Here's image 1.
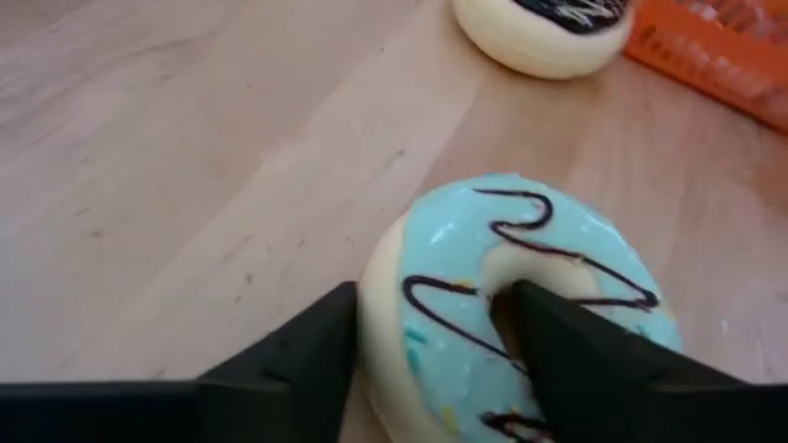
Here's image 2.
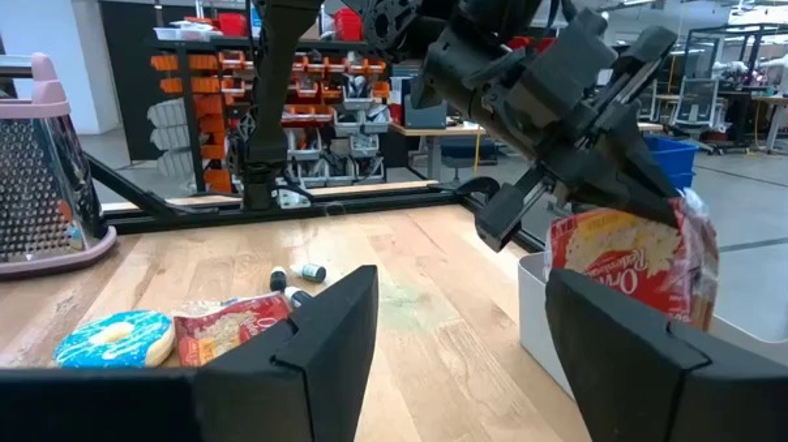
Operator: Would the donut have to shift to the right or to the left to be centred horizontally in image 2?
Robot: right
